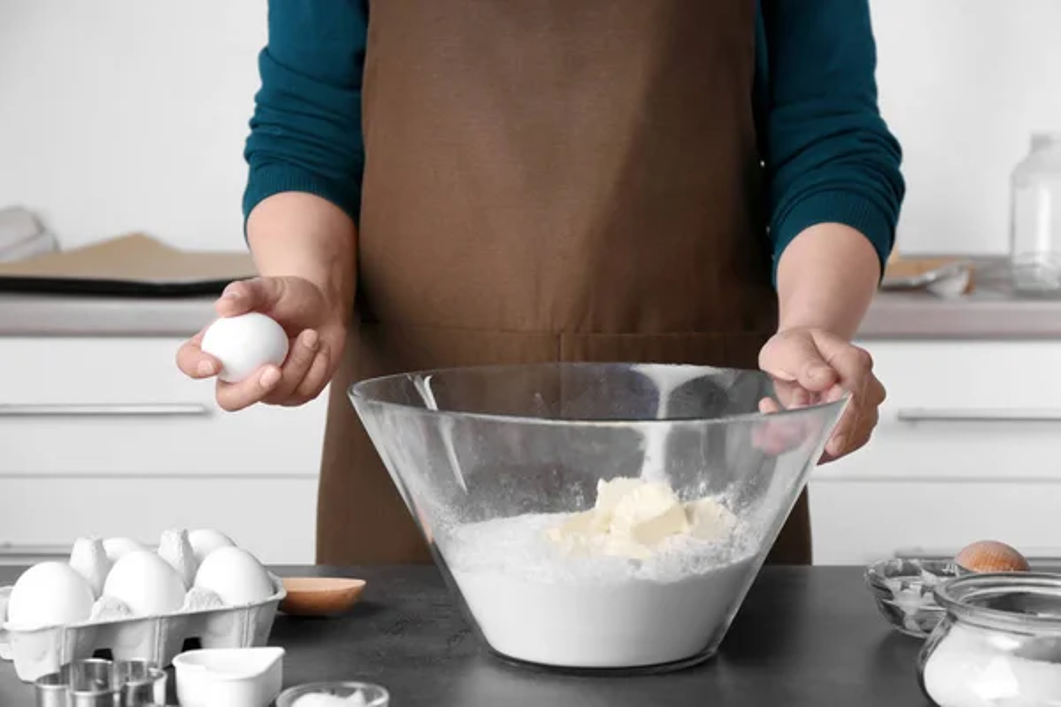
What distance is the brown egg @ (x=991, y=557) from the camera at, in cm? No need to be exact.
About 149 cm.

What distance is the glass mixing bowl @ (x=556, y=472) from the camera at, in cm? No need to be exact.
About 137 cm.

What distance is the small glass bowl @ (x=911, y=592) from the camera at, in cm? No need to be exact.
About 146 cm.

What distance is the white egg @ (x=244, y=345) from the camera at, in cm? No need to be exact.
About 155 cm.

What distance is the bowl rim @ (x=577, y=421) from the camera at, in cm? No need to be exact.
About 133 cm.

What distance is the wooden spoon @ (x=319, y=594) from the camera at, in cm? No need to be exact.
About 148 cm.

